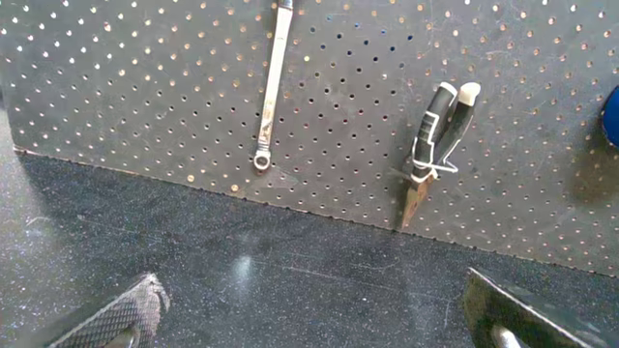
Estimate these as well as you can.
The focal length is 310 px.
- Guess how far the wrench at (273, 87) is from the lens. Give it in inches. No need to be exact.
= 12
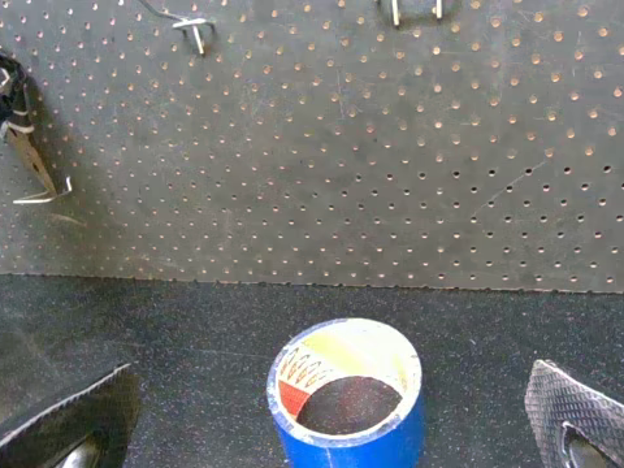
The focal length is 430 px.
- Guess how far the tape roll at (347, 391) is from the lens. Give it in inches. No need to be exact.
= 11
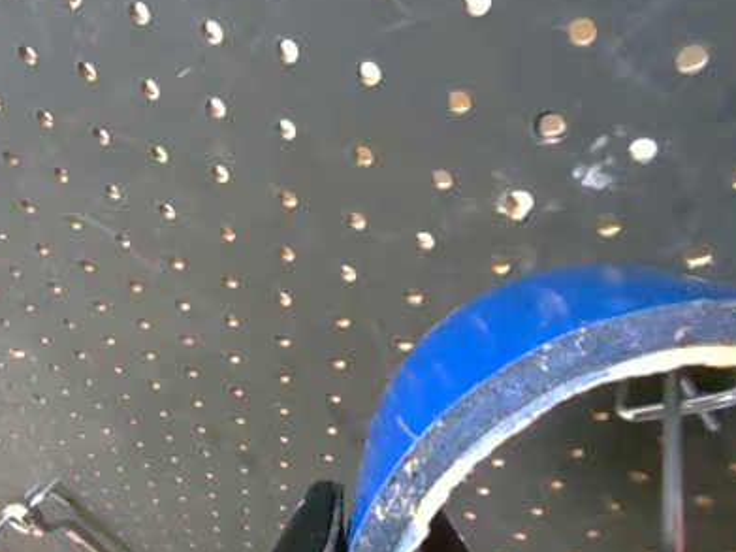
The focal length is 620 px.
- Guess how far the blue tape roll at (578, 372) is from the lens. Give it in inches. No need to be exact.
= 3
